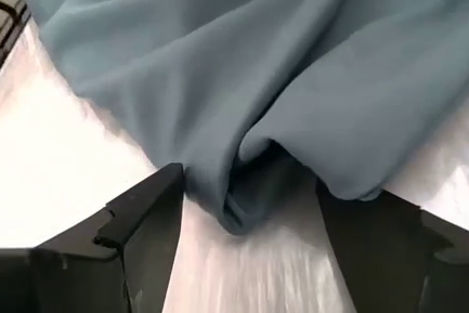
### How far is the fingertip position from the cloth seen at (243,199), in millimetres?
8

